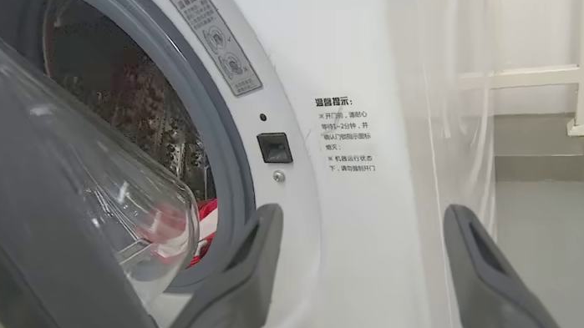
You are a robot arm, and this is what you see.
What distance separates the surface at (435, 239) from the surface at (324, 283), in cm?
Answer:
9.1 cm.
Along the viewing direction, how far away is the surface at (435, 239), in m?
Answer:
0.274 m.
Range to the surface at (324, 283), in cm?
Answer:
30.9 cm.
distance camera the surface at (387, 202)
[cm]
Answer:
24.6 cm.
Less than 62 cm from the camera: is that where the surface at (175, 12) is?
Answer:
Yes.
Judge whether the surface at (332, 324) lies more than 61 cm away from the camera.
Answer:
No.
